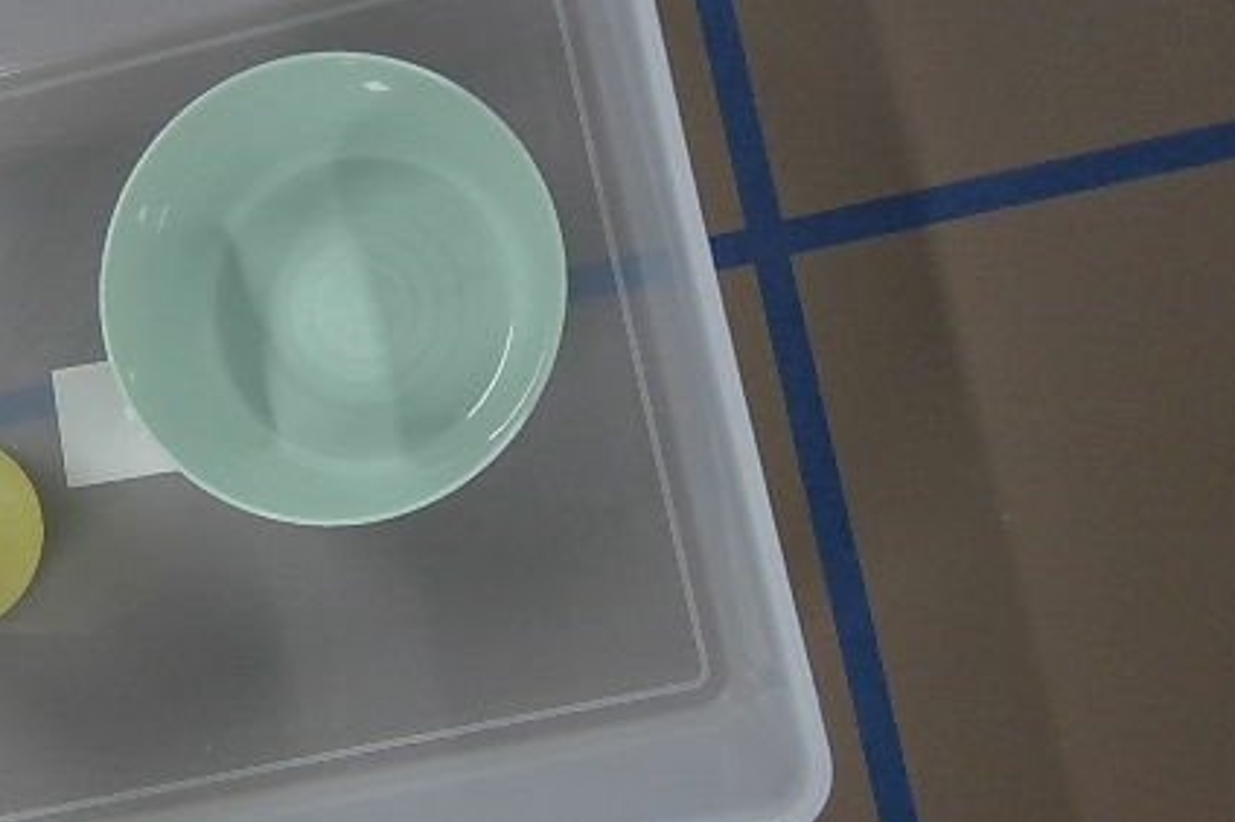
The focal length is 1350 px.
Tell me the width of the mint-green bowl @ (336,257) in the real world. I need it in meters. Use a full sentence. The true width of the mint-green bowl @ (336,257) is 0.121 meters.
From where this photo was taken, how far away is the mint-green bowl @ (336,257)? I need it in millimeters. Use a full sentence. The z-distance from the camera to the mint-green bowl @ (336,257) is 387 millimeters.
